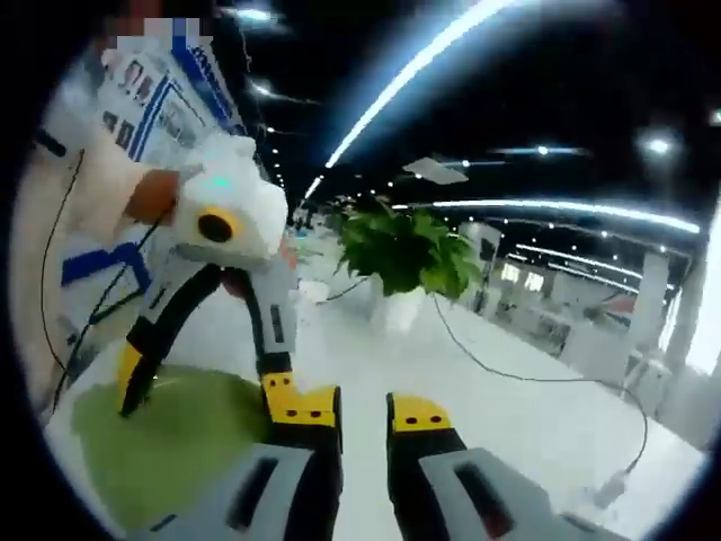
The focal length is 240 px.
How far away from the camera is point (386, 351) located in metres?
0.490

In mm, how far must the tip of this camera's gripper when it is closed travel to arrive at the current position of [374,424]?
181

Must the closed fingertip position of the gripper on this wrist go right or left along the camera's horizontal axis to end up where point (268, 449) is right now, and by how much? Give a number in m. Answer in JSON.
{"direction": "left", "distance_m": 0.043}

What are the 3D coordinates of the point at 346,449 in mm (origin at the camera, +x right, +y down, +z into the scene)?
(-30, 181, 205)

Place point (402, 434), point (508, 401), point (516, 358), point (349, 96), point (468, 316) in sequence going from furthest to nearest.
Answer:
point (349, 96)
point (468, 316)
point (516, 358)
point (508, 401)
point (402, 434)

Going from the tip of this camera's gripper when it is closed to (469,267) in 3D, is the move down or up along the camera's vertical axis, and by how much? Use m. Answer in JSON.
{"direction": "up", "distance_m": 0.080}

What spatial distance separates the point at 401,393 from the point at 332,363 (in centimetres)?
12.5

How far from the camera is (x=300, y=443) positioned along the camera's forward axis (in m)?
0.060

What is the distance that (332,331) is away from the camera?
51.4 cm

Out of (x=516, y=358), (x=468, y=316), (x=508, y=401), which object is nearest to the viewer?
(x=508, y=401)

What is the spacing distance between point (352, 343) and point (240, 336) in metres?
0.226

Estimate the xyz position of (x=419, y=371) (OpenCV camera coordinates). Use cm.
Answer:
(8.6, 17.8, 43.0)

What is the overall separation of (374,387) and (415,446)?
0.303 m

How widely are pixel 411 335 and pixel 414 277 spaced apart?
7.42 inches

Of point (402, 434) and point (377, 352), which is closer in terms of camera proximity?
point (402, 434)

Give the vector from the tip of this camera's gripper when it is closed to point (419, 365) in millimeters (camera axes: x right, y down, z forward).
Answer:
(79, 121, 329)

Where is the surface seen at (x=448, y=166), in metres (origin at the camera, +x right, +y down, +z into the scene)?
(1.272, -1.942, 3.653)

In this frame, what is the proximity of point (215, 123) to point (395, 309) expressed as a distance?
3248 mm

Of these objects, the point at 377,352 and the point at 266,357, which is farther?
the point at 377,352

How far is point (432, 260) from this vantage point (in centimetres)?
49.2

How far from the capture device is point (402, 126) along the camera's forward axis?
10.008ft

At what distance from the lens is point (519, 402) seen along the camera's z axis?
0.358m

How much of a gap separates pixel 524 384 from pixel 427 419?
52.2 centimetres

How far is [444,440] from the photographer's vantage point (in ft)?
0.216

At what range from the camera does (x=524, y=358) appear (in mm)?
621

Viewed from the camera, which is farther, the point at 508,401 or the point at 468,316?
the point at 468,316

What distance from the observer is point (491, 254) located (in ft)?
12.296
